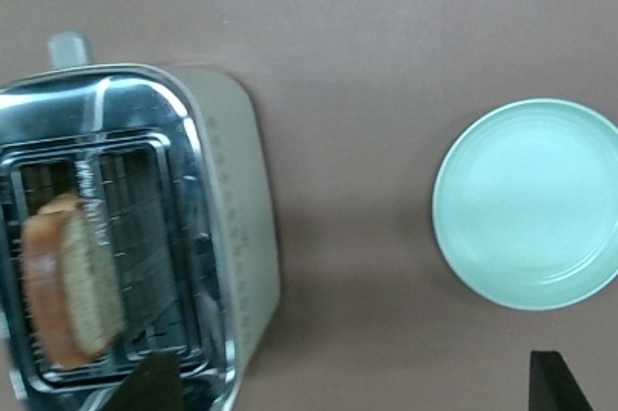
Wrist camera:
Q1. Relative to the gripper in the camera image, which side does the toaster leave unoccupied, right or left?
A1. Right.

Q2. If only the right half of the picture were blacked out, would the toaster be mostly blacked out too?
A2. No.

